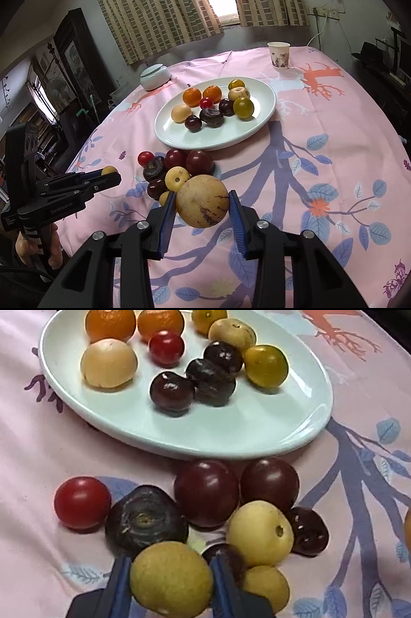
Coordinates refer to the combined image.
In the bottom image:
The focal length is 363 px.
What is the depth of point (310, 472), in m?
0.269
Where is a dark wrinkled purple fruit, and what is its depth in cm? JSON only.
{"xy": [145, 518], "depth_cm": 19.7}
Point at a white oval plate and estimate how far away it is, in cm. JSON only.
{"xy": [228, 437], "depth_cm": 26.9}
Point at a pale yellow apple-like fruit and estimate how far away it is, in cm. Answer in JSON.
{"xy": [258, 532], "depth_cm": 19.0}
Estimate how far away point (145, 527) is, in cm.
19.3
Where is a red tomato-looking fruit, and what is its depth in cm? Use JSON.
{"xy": [82, 502], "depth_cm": 19.3}
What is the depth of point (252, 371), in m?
0.305
